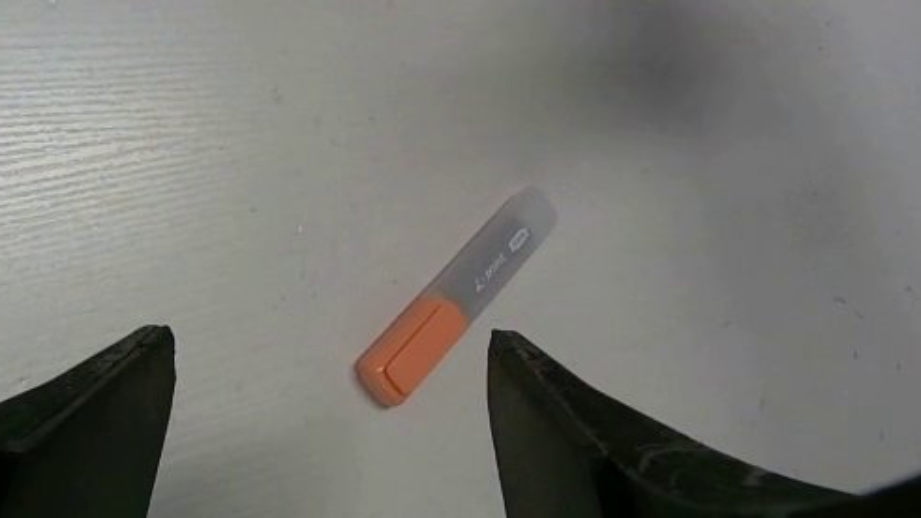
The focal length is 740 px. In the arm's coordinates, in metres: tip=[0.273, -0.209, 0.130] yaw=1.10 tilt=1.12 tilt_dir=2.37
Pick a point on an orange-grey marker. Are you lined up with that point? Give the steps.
Orange-grey marker: at (436, 319)
Where the gripper would land if lowered straight down: (162, 356)
Gap right in the picture ≈ 0.102 m
Gap up in the picture ≈ 0.015 m
Picture right, in the arm's axes = (cos(yaw), sin(yaw)) = (cos(1.10), sin(1.10)) = (0.454, 0.891)
Picture up, in the arm's axes = (-sin(yaw), cos(yaw)) = (-0.891, 0.454)
Move = gap right × picture right + gap up × picture up = 0.102 × (0.454, 0.891) + 0.015 × (-0.891, 0.454) = (0.033, 0.098) m
Goal = tip + move = (0.273, -0.209) + (0.033, 0.098) = (0.306, -0.111) m
Length of the move = √(0.033² + 0.098²) = 0.103 m
Lined up (within 0.02 m)? 0.103 ≥ 0.02, so no
